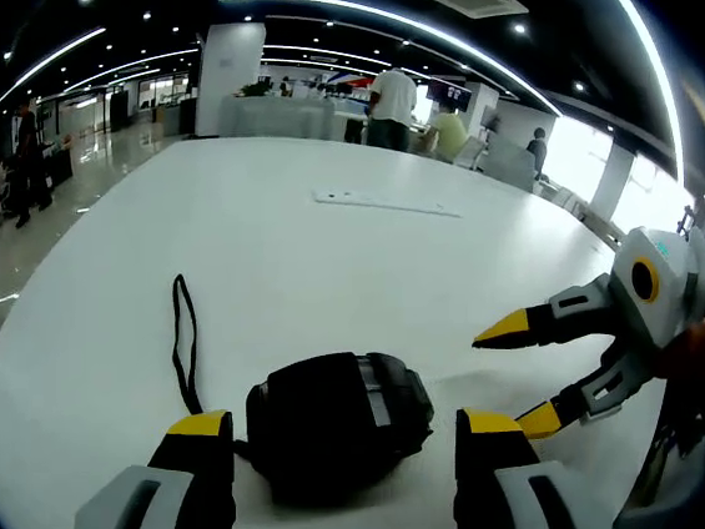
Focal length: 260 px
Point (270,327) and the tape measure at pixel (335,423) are 146 millimeters apart.
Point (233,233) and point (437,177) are 650 millimeters apart.
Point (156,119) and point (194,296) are 5811 millimeters apart.
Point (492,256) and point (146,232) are 530 millimeters apart.
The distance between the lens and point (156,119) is 3561 millimeters.
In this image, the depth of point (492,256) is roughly 402 millimeters.
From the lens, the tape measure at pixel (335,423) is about 77 millimeters away.
